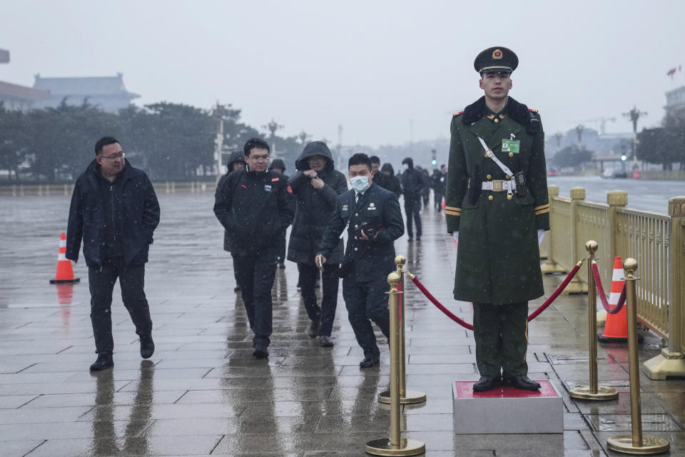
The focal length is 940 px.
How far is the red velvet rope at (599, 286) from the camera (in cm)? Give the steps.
Opposite edges: (595, 261), (608, 313)
True size ≈ 32.2 cm
Size in the image = √((608 − 595)² + (313 − 261)²) = 54 px
Distance = focal length × true size ÷ size in the image = 940 × 32.2 ÷ 54 = 560.5 cm
